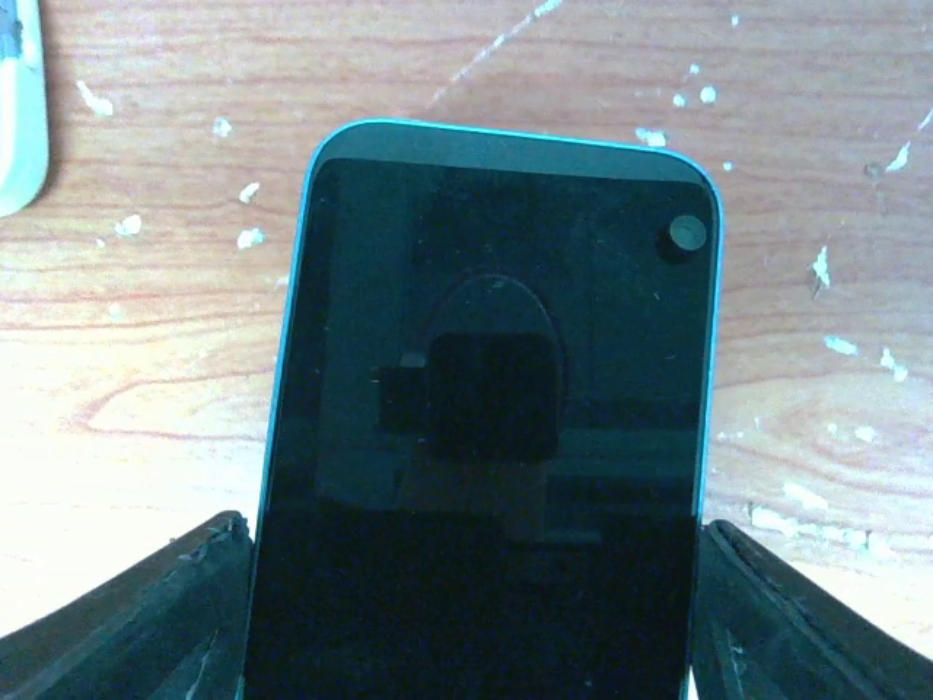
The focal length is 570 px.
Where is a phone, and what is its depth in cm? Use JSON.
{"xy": [481, 503], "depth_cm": 9.0}
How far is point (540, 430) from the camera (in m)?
0.091
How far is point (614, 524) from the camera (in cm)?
9.0
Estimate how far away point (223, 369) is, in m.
0.139
